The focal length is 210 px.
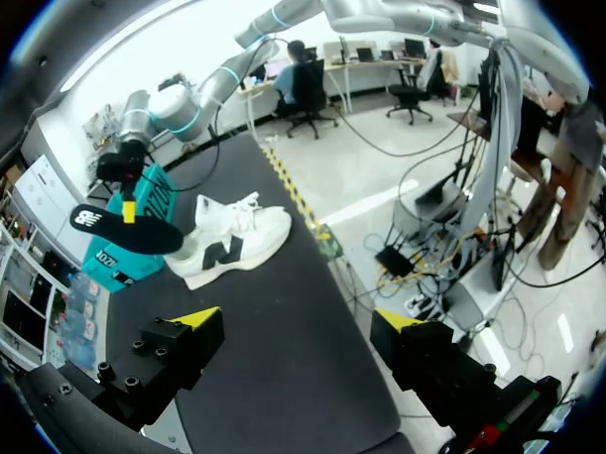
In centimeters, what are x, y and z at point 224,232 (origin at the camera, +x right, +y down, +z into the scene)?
(-15.0, 1.0, 38.2)

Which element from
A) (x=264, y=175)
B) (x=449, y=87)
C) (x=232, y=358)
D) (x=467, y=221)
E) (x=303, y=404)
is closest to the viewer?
(x=303, y=404)

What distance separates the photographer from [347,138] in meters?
2.24

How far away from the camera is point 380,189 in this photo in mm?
1598

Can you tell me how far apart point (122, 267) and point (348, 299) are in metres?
0.99

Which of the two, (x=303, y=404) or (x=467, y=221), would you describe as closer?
(x=303, y=404)

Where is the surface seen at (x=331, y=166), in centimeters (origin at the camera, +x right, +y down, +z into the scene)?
(27.5, -58.1, 192.9)

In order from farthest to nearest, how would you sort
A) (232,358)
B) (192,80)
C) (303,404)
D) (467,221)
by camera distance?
(192,80), (467,221), (232,358), (303,404)

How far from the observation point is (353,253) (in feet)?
3.85

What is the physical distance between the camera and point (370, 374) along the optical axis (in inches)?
9.97

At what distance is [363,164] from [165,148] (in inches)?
118.49

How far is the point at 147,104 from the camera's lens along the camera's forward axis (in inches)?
13.35

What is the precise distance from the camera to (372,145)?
205.7 cm

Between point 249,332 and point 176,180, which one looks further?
point 176,180

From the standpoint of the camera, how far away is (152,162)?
2.72 m

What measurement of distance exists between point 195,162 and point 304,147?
62.93 inches

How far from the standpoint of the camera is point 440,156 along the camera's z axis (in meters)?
1.76

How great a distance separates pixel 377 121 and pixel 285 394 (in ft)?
9.71

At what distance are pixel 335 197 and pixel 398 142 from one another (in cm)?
115.3

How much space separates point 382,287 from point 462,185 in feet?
2.89

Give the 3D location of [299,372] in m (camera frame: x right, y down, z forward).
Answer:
(-0.005, 0.233, 0.278)

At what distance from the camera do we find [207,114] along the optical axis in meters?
0.47

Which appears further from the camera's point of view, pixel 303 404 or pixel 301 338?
pixel 301 338
